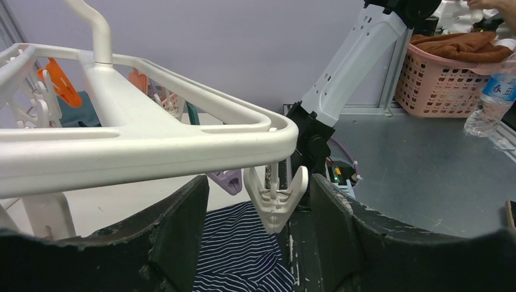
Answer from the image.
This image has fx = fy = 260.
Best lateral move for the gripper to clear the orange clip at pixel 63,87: right.
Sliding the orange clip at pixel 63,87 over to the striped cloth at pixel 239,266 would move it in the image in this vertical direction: down.
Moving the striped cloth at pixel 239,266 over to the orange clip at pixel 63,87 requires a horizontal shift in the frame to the left.
